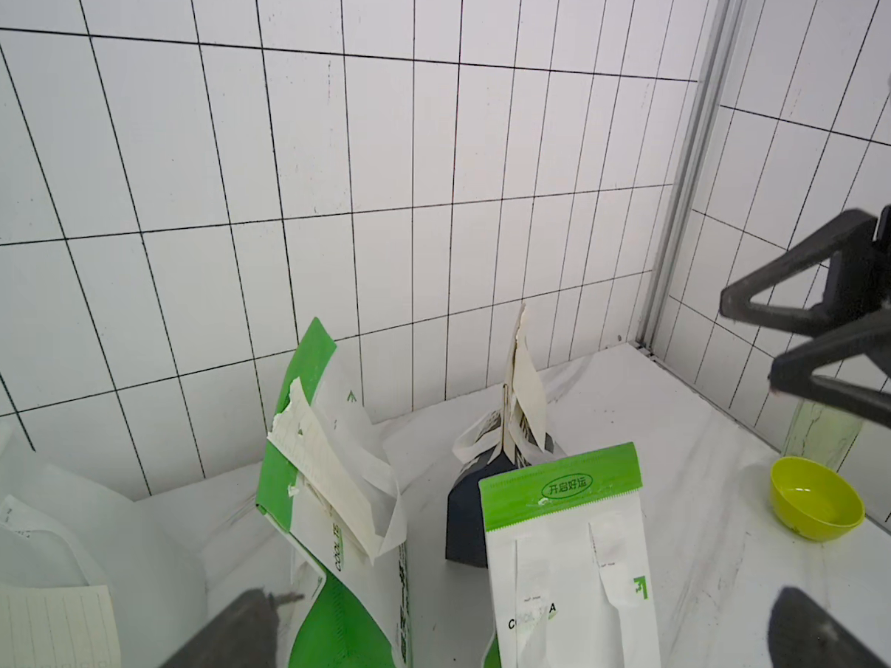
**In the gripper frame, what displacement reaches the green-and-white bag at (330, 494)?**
left: 13.2 centimetres, down: 17.9 centimetres, forward: 21.3 centimetres

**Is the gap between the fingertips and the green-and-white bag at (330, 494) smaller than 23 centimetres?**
no

